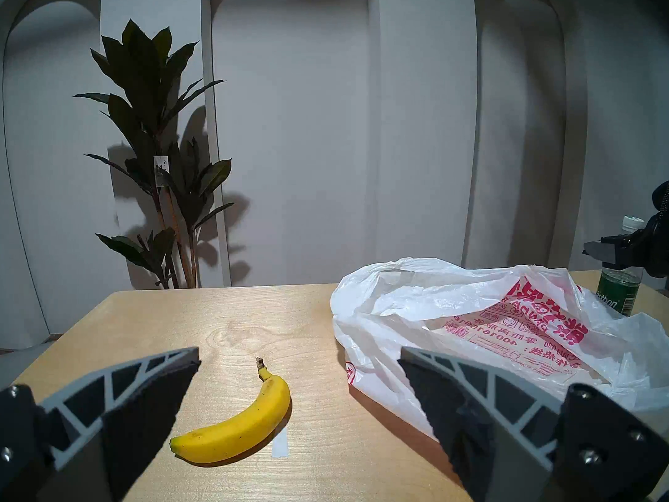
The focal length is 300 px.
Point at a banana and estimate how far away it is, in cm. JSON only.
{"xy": [207, 445], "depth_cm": 23.8}
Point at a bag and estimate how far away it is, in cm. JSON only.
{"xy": [522, 319], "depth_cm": 42.7}
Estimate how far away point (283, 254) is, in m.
1.75
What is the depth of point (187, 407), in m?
0.31
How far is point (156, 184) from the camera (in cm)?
120.3
